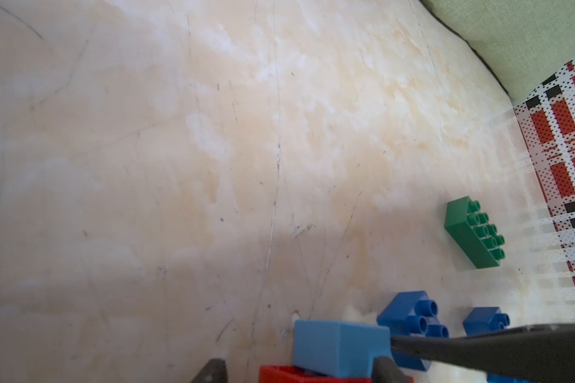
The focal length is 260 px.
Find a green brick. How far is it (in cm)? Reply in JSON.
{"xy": [468, 225], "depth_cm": 22.5}
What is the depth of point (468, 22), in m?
0.374
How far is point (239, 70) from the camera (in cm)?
14.4
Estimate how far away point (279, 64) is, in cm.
16.3
